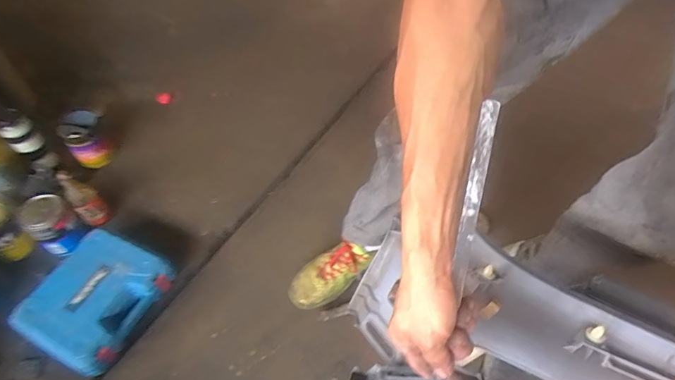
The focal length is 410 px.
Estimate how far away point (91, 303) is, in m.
0.86
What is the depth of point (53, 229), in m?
0.95
